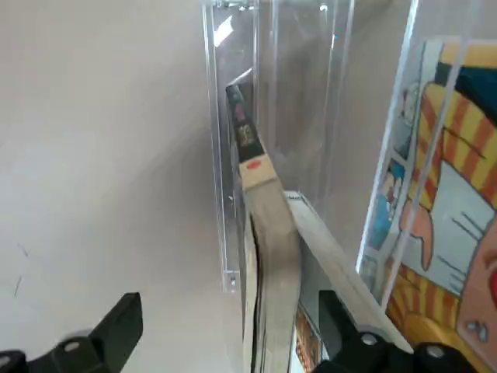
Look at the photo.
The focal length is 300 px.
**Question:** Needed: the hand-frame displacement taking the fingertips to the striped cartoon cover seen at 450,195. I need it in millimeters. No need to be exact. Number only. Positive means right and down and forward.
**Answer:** +80, -57, -43

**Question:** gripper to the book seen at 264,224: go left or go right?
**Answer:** right

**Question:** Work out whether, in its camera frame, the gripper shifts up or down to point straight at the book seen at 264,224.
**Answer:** up

